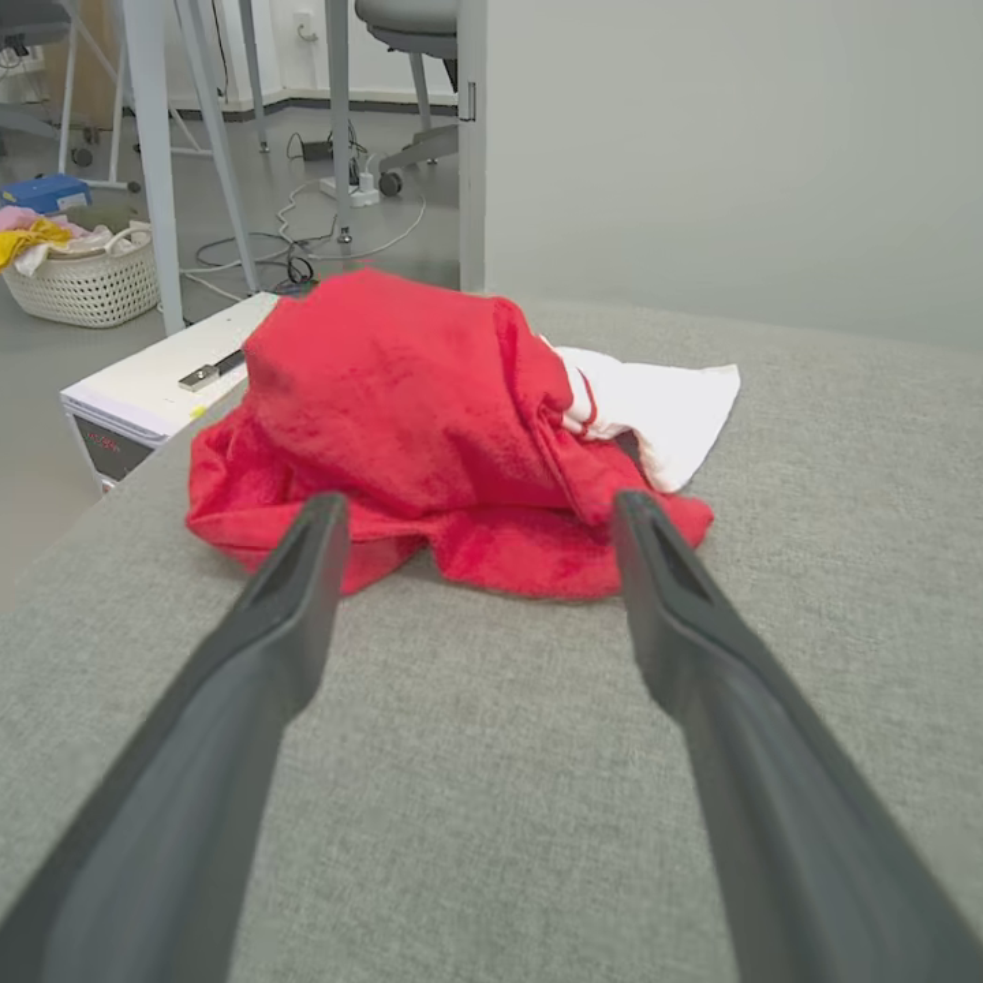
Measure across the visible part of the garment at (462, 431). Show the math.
Physical span ≈ 10.9 cm
Opposite edges: (434, 562), (492, 298)
Span in pixels = √((492 − 434)² + (562 − 298)²) = 270 px
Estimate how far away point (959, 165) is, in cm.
53.1
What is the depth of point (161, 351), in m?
0.83
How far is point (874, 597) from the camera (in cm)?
23.6
